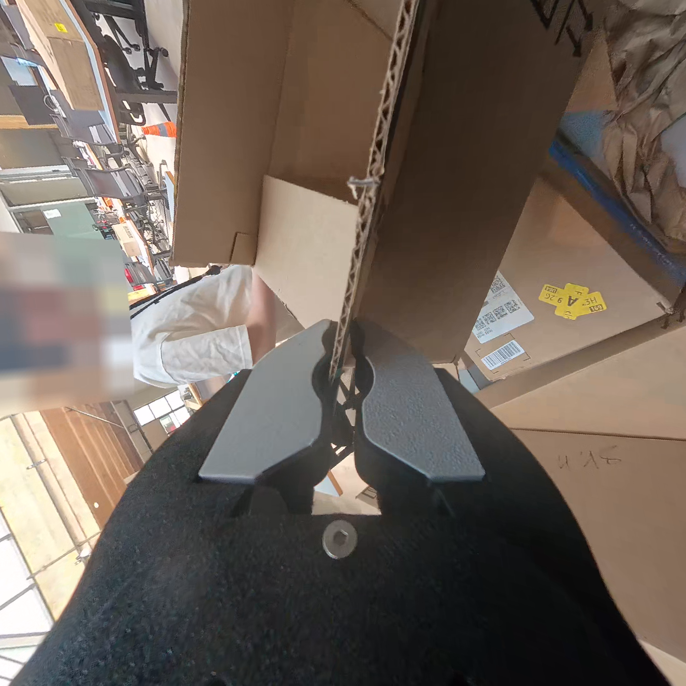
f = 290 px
the cardboard box at (460, 178) depth (from camera):
5.2 in.
camera depth of the spot at (44, 480):
187.9 in.
shallower of the larger carton at (578, 245) and the spot at (531, 56):
The spot at (531, 56).
the spot at (140, 238) depth from viewpoint:
156.5 in.
the spot at (271, 422) observed depth:
3.0 in.
depth reading for the spot at (348, 195):
12.3 in.
